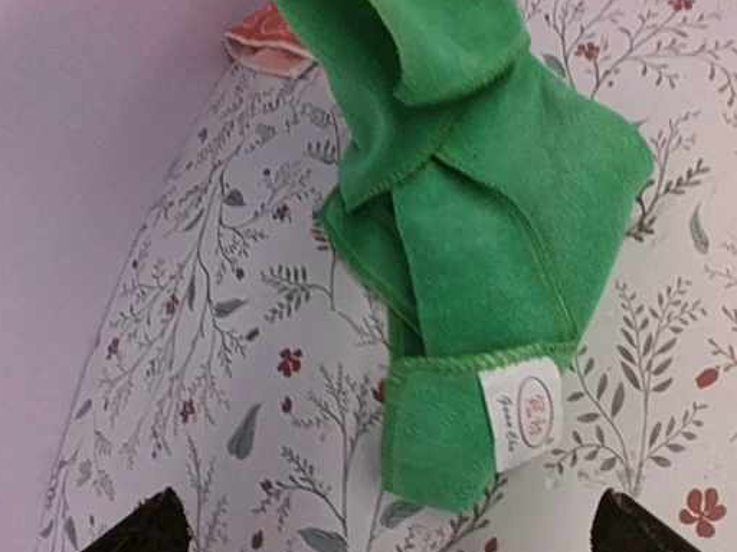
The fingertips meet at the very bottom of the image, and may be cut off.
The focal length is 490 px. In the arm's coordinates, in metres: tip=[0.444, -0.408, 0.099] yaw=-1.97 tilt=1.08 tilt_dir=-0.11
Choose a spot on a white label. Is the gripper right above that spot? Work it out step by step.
White label: pixel (523, 393)
Where the gripper would land: (505, 534)
Offset right in the image ≈ 0.019 m
Offset up in the image ≈ 0.044 m
Image right, in the arm's axes = (cos(yaw), sin(yaw)) = (cos(-1.97), sin(-1.97)) = (-0.389, -0.921)
Image up, in the arm's axes = (-sin(yaw), cos(yaw)) = (0.921, -0.389)
Move = offset right × image right + offset up × image up = 0.019 × (-0.389, -0.921) + 0.044 × (0.921, -0.389) = (0.033, -0.035) m
New position = tip + move = (0.444, -0.408) + (0.033, -0.035) = (0.477, -0.443) m
Distance to move = √(0.033² + (-0.035)²) = 0.048 m
Lined up (within 0.02 m)? 0.048 ≥ 0.02, so no
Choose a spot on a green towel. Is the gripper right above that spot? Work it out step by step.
Green towel: pixel (481, 206)
Where the gripper would land: (505, 534)
Offset right in the image ≈ 0.015 m (measured parallel to the ground, though from here the point appears left of the landing spot)
Offset up in the image ≈ 0.115 m
Image right, in the arm's axes = (cos(yaw), sin(yaw)) = (cos(-1.97), sin(-1.97)) = (-0.389, -0.921)
Image up, in the arm's axes = (-sin(yaw), cos(yaw)) = (0.921, -0.389)
Move = offset right × image right + offset up × image up = 0.015 × (-0.389, -0.921) + 0.115 × (0.921, -0.389) = (0.100, -0.059) m
New position = tip + move = (0.444, -0.408) + (0.100, -0.059) = (0.544, -0.467) m
Distance to move = √(0.100² + (-0.059)²) = 0.116 m
Lined up (within 0.02 m)? 0.116 ≥ 0.02, so no
